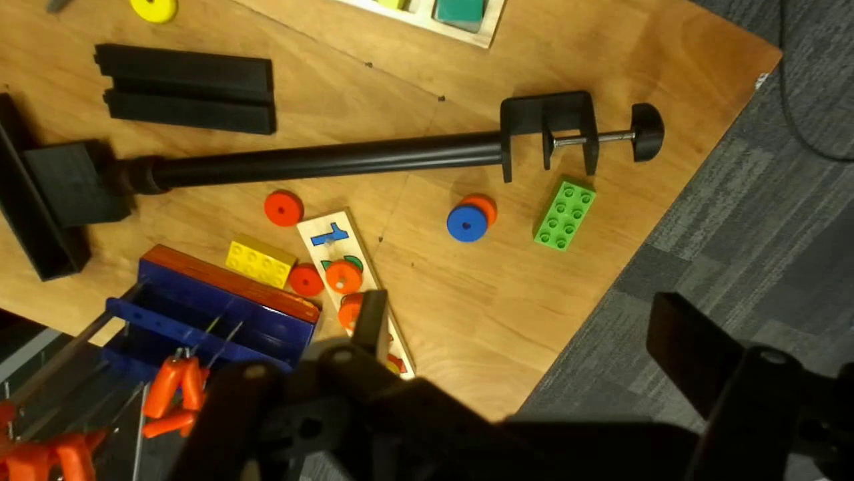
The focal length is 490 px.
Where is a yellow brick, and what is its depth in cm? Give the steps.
Position in the image: (256, 259)
Opposite edges: (229, 248), (289, 273)
Apparent size = √((289 - 229)² + (273 - 248)²) = 65 px
True size ≈ 6.5 cm
Distance = focal length × true size / apparent size = 490 × 6.5 / 65 = 49.0 cm
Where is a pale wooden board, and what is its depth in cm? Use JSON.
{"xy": [312, 228], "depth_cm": 48.2}
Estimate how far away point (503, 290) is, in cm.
50.4
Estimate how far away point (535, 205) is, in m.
0.46
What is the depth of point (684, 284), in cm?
138.4
